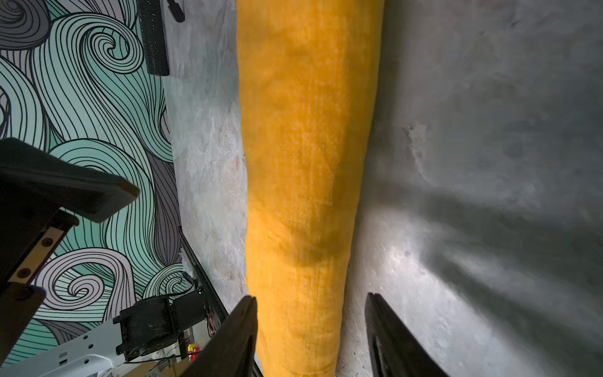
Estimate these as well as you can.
Q: Nearer to camera: the spot at x=190, y=238, or the spot at x=145, y=253? Tell me briefly.
A: That's the spot at x=190, y=238.
Q: Which is farther from the spot the photo was taken from, the spot at x=71, y=117 or the spot at x=459, y=26? Tell me briefly.
A: The spot at x=71, y=117 is deeper.
Q: Give me the depth of the spot at x=185, y=360. Give it in millimetres. Tell me briefly.
A: The spot at x=185, y=360 sits about 490 mm away.
Q: How far is the spot at x=208, y=232 from where the picture was taken in millimetres? Tell me briefly.
A: The camera is 418 mm from the spot at x=208, y=232.
Q: What's the spatial distance between the spot at x=190, y=238 and the spot at x=91, y=69 in millimetres? Tell me briefly.
A: Somewhere around 458 mm.
Q: What's the camera's distance to the spot at x=91, y=69 in millimetres? Tell me briefly.
A: The spot at x=91, y=69 sits about 517 mm away.
